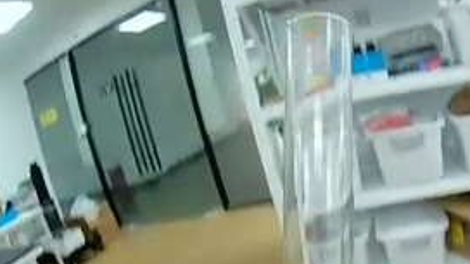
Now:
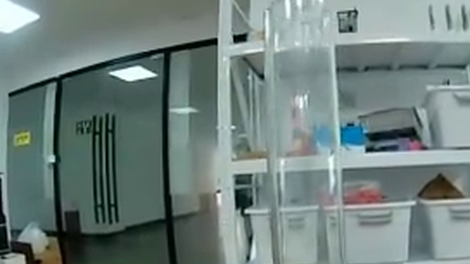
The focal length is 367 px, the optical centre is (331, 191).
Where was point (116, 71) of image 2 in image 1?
[124, 25]
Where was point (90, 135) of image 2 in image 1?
[114, 94]
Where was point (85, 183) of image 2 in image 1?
[121, 140]
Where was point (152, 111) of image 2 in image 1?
[170, 53]
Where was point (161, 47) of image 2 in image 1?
out of view
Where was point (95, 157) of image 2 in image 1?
[125, 113]
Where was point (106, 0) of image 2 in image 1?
out of view
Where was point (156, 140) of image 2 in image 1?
[180, 82]
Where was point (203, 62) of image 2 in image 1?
out of view
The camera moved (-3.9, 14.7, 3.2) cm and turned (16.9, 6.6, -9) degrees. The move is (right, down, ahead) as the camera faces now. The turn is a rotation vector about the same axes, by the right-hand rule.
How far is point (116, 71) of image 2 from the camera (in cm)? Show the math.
In image 1: (124, 25)
Lens distortion: too large to triangulate
Depth by eye ≈ 324.0 cm
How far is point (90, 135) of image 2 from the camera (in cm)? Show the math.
In image 1: (114, 94)
Lens distortion: too large to triangulate
Depth by eye ≈ 330.3 cm
